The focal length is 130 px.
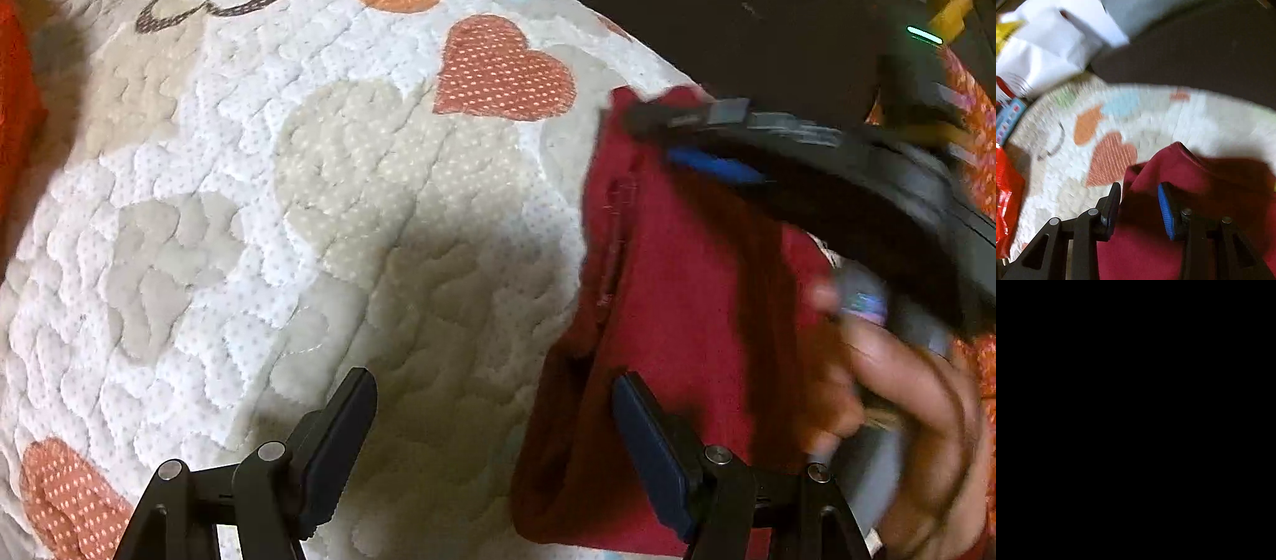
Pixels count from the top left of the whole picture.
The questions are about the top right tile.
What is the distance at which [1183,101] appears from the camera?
0.208m

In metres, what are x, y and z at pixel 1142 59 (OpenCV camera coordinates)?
(0.014, -0.183, 0.257)

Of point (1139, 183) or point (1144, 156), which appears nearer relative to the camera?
point (1139, 183)

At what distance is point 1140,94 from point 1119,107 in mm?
51

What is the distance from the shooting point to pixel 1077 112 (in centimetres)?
31.2

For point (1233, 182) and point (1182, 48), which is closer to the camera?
point (1233, 182)

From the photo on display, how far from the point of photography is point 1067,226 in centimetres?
6.2

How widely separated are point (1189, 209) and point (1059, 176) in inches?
9.10

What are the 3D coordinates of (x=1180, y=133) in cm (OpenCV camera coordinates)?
(6.0, -0.9, 17.2)

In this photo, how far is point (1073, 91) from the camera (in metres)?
0.386

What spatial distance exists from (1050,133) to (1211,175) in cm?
37.7

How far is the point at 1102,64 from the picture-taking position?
1.094ft

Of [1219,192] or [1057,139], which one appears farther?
[1057,139]

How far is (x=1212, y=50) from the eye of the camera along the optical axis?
0.161 meters

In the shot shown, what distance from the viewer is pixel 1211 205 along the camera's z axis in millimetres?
98

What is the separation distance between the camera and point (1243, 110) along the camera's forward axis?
6.18 inches

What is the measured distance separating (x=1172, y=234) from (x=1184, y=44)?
10.63 inches
